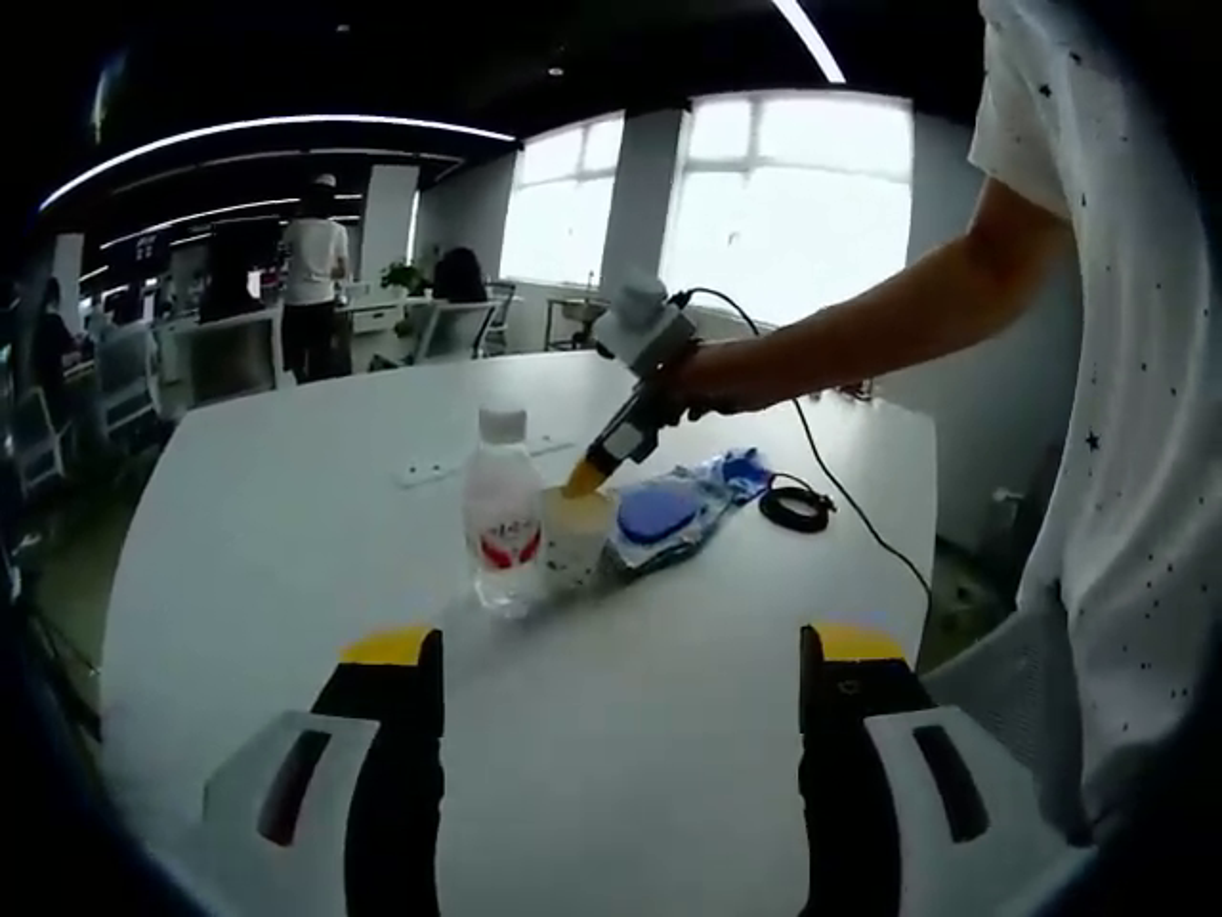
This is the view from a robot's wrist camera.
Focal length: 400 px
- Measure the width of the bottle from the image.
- The bottle: about 5.5cm.
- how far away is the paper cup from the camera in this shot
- About 32.2cm from the camera.
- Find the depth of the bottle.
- The camera is 26.1cm from the bottle.
